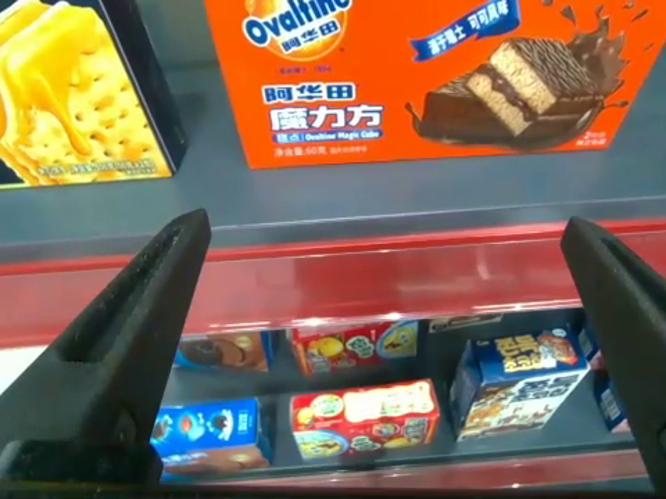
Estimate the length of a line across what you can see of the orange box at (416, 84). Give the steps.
Physical span ≈ 20.8 cm
Endpoints: (226, 84), (643, 84)
Apparent span = 643 - 226 = 417 px
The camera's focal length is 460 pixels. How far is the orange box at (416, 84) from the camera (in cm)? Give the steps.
Distance from the camera = focal length × physical span / apparent span = 460 × 20.8 / 417 = 22.9 cm
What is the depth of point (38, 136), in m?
0.23
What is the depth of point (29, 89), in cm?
21.2
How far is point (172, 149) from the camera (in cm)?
24.8
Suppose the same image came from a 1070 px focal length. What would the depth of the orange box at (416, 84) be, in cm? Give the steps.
Distance from the camera = focal length × physical span / apparent span = 1070 × 20.8 / 417 = 53.4 cm
